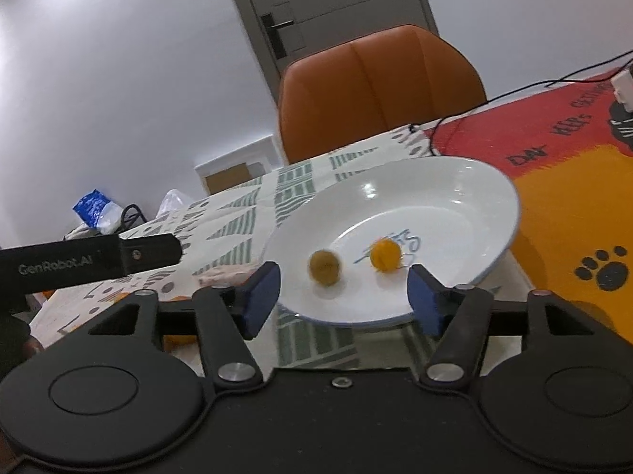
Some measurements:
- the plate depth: 299 millimeters
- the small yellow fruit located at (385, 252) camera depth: 262 millimeters
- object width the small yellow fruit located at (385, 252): 24 millimeters
